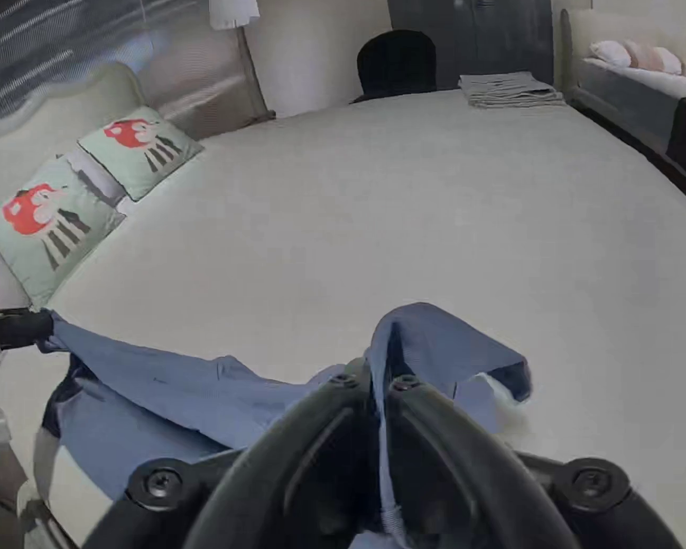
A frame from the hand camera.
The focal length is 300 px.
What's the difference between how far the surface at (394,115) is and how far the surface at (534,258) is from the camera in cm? 53.2 centimetres
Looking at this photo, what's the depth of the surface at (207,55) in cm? 177.4 centimetres
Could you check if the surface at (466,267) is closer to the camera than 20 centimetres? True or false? false
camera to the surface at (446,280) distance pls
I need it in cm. 32.0 centimetres
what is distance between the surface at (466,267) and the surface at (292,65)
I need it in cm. 270.9 centimetres
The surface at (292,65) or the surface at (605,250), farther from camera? the surface at (292,65)
